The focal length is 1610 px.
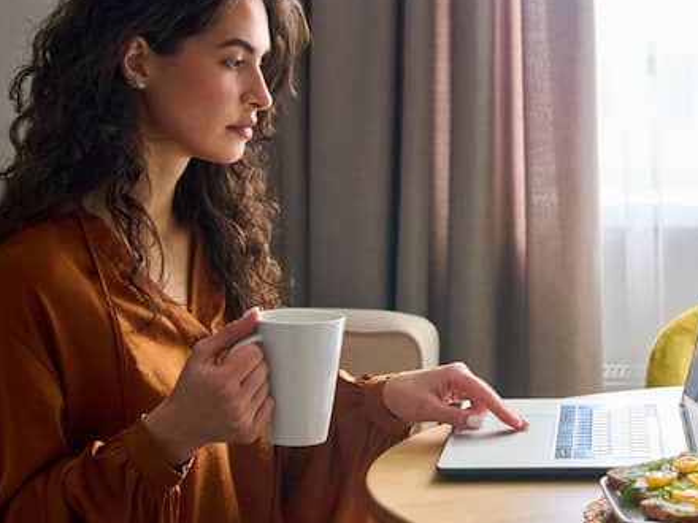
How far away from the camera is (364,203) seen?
2807 millimetres

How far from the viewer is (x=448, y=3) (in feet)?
9.18

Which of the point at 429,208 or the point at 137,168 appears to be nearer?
the point at 137,168

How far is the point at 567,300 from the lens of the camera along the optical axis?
275 cm

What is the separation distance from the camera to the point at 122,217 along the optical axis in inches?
64.5

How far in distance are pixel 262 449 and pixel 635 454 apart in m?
0.39

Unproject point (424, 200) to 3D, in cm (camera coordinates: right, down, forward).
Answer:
(13, -11, 279)

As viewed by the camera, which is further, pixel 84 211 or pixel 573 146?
pixel 573 146

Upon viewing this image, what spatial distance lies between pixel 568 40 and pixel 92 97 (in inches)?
48.9

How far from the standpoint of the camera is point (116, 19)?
1.68 metres

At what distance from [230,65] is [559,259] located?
1183 millimetres

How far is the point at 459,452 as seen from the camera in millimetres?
1643

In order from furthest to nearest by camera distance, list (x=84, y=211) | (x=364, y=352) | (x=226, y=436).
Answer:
(x=364, y=352) > (x=84, y=211) > (x=226, y=436)

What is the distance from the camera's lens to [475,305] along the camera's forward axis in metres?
2.78

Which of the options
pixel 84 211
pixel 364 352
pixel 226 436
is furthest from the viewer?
pixel 364 352

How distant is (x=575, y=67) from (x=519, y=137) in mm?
161

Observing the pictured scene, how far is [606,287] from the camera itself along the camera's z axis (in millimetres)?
2870

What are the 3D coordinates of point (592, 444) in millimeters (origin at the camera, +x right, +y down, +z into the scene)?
(251, 189, 1649)

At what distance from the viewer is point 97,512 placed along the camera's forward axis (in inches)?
55.7

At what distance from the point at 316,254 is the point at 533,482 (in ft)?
4.38

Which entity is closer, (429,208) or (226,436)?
(226,436)

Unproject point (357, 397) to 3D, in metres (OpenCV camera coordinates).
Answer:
(0.01, 0.15, 1.81)

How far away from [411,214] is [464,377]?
1.06 m
